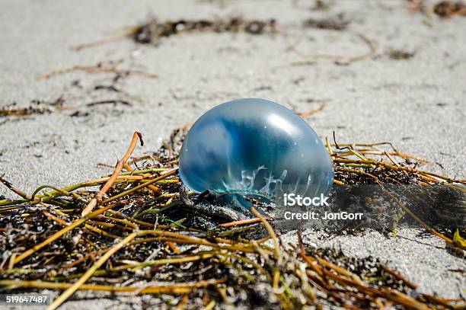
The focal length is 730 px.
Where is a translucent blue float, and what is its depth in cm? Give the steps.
Location: (254, 151)
Edges: (183, 144), (330, 161)
Apparent size = sqrt((330 - 183)^2 + (161 - 144)^2) = 148 px
Real size ≈ 10.0 cm
Distance = focal length * real size / apparent size = 730 * 10.0 / 148 = 49.3 cm
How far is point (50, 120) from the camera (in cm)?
71.4
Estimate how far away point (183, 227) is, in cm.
50.6
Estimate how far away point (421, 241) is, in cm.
51.6
